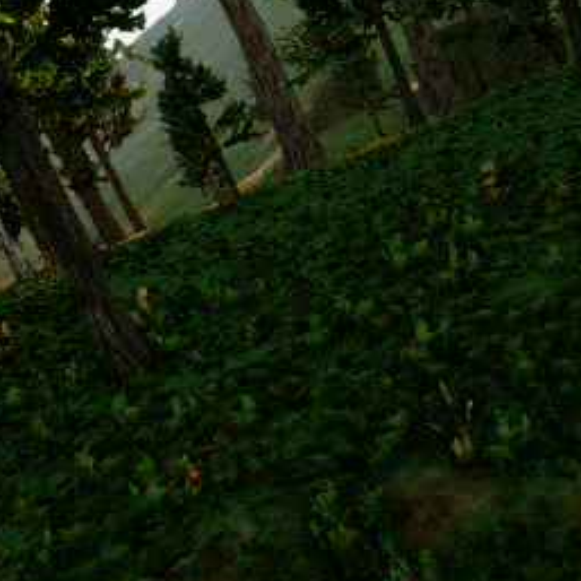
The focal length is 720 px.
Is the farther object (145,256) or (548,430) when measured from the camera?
(145,256)

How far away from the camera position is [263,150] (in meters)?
50.0

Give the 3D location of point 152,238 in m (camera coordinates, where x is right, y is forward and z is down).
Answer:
(-3.12, 18.04, -1.25)

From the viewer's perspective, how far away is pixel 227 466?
8139mm

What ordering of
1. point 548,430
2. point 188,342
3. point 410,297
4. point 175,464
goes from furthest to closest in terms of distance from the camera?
point 188,342 → point 410,297 → point 175,464 → point 548,430

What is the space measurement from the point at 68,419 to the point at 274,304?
11.3 ft

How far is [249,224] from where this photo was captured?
16914mm

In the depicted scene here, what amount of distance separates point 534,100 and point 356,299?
26.3 ft

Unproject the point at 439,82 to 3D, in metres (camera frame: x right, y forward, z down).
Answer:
(6.23, 29.10, -8.59)

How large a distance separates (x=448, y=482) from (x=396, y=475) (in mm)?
606

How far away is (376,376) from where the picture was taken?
828 centimetres

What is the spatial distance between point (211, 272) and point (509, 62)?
1993cm

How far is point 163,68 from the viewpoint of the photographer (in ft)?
83.3

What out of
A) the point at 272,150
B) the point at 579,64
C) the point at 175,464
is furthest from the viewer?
the point at 272,150

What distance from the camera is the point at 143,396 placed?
405 inches

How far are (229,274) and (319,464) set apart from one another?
8.01 meters

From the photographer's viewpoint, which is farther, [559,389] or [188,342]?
[188,342]

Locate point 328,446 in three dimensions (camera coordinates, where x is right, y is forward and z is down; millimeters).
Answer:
(434, 7459, 1590)

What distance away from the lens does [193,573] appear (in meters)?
6.81

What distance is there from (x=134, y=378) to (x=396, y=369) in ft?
15.4

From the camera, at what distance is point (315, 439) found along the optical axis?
782cm

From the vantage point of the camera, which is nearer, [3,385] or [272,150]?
[3,385]

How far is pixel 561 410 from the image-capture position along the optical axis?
21.4 ft
